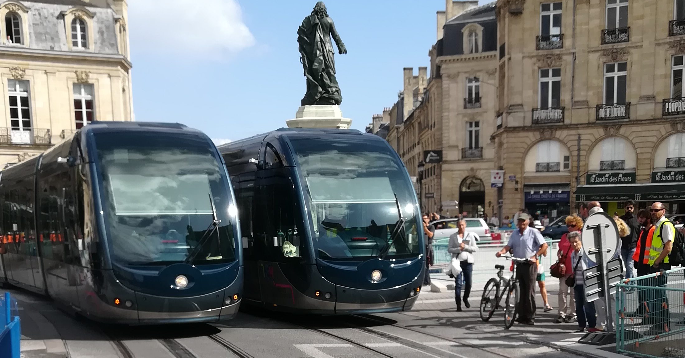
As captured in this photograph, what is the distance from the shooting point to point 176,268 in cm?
895

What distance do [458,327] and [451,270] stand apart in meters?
1.84

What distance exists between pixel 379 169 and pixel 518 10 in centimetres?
2879

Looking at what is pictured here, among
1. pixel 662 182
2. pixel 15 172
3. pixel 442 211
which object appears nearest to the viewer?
pixel 15 172

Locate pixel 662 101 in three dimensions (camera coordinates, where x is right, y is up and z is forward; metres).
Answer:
(16.22, 3.90, 34.91)

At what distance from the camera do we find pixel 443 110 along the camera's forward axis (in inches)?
2071

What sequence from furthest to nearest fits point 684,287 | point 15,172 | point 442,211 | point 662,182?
point 442,211
point 662,182
point 15,172
point 684,287

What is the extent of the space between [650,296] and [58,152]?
29.4 feet

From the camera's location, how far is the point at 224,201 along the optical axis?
9612 mm

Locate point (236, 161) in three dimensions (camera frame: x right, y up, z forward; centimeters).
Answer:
(-205, 34, 1268)

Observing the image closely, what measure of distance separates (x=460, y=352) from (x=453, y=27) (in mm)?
45760

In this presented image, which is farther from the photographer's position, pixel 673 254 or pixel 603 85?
pixel 603 85

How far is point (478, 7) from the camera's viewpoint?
2078 inches

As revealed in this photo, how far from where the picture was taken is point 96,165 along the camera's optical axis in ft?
29.8

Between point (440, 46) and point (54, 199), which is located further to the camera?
point (440, 46)

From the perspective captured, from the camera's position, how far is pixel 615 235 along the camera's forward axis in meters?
8.93

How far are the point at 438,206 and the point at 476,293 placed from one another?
129 ft

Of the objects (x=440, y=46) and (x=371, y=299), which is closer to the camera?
(x=371, y=299)

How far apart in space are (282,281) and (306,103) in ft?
27.7

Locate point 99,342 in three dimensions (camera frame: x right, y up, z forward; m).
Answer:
(-3.43, -2.32, 9.17)

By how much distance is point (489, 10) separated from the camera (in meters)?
51.5

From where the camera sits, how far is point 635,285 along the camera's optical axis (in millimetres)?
7990

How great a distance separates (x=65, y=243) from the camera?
1008 centimetres
